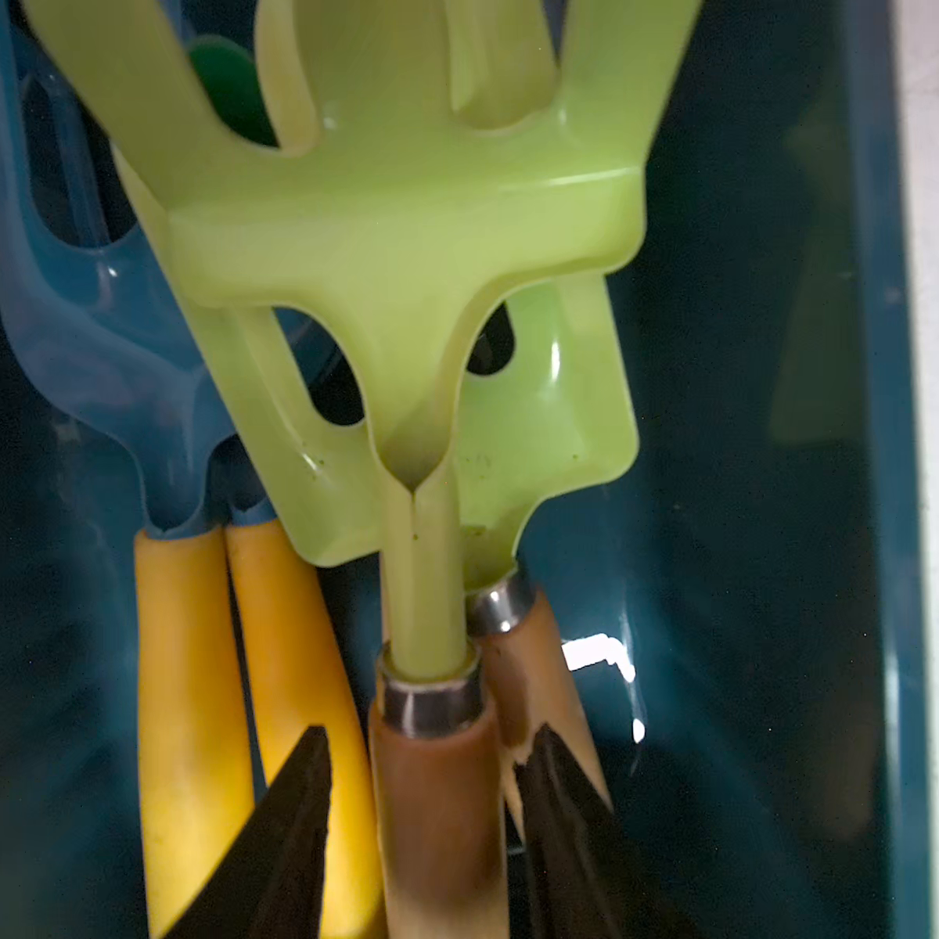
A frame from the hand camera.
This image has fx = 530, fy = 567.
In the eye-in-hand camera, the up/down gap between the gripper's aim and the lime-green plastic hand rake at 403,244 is 80 mm up.
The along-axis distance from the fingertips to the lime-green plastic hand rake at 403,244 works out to 18 mm.
